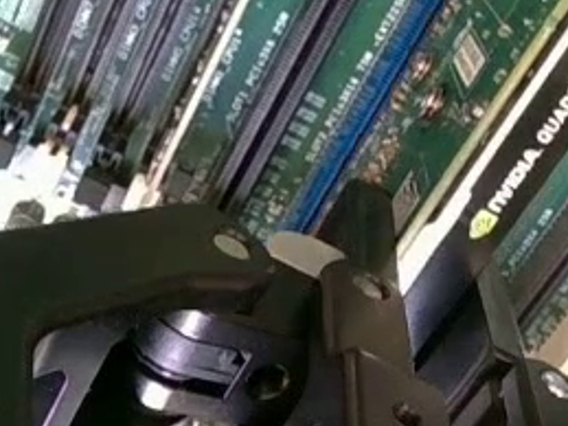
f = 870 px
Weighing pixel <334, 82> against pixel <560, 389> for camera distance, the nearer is pixel <560, 389>.
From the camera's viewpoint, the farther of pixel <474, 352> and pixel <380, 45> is pixel <380, 45>.
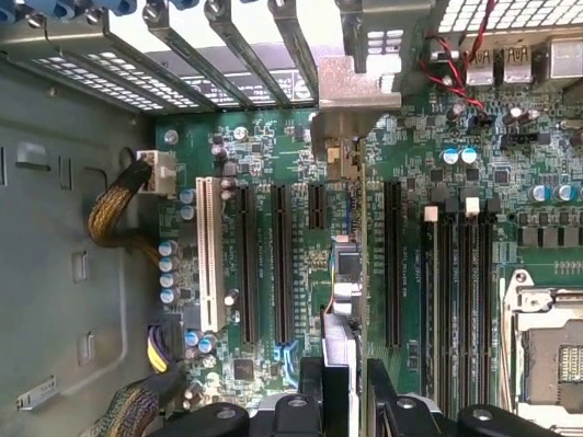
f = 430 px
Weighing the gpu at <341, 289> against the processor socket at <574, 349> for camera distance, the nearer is the gpu.
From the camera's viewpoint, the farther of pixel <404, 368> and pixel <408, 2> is pixel <404, 368>.
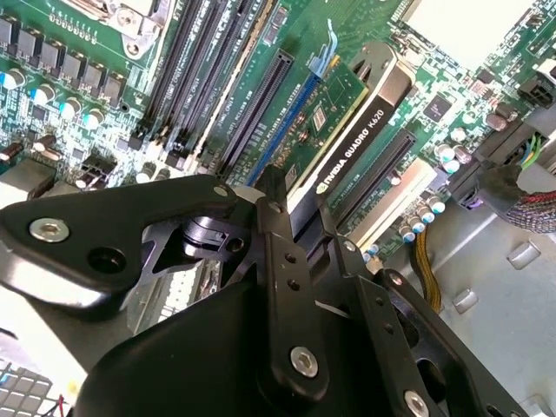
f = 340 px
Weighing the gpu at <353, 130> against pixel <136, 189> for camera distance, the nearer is pixel <136, 189>.
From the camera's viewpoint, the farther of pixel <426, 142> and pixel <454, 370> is pixel <426, 142>.
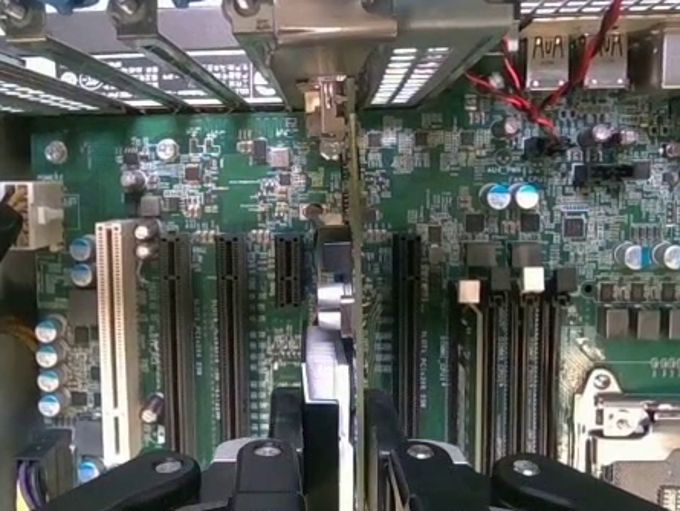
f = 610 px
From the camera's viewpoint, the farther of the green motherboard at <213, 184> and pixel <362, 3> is the green motherboard at <213, 184>.
